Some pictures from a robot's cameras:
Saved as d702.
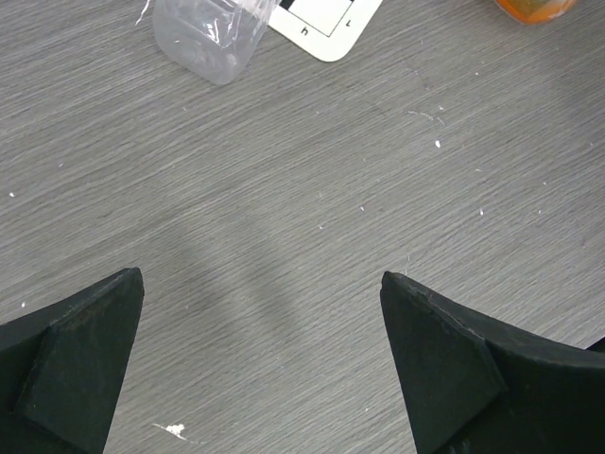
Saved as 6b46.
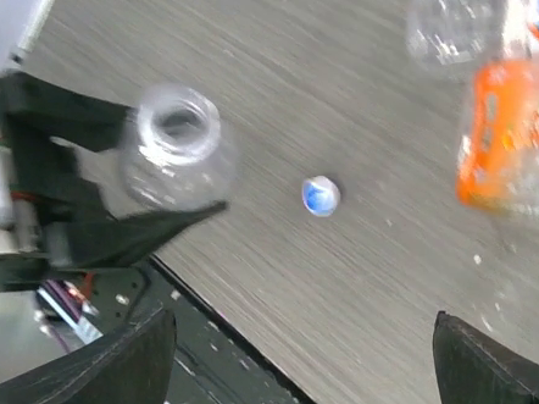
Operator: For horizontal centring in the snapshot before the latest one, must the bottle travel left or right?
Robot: right
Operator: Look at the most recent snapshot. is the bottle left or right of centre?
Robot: right
